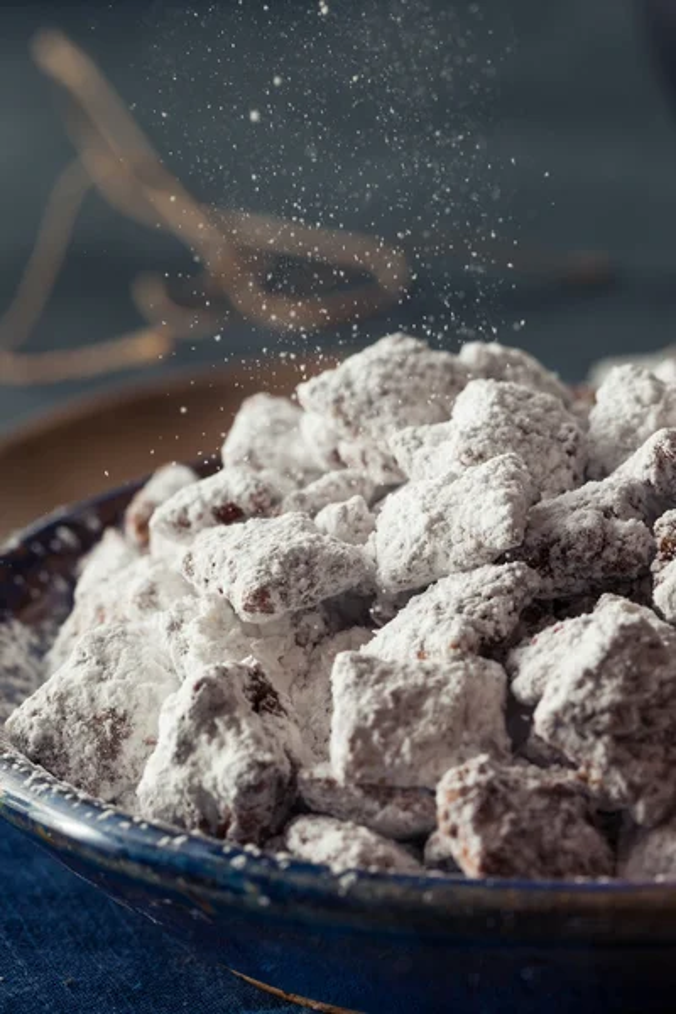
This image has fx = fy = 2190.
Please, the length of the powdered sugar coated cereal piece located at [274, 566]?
I'd say 2.5 centimetres.
